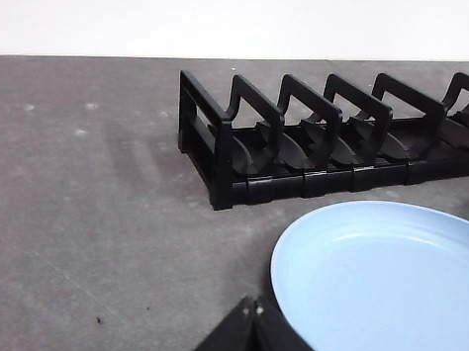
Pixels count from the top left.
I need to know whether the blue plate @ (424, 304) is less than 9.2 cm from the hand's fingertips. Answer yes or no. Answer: no
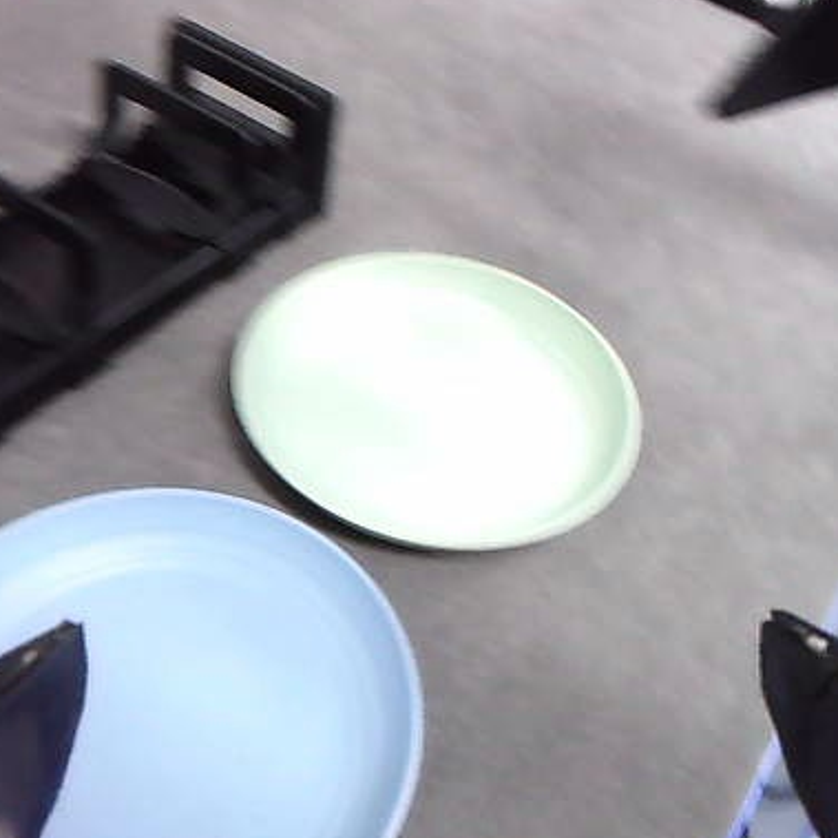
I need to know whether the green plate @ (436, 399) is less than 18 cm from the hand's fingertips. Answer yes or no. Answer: no
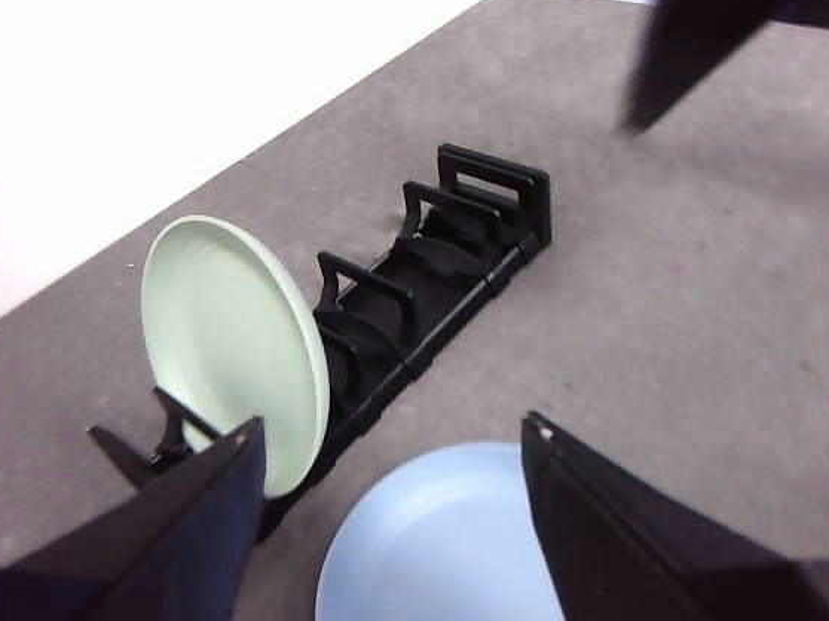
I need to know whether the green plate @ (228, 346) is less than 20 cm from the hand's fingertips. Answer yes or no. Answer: no
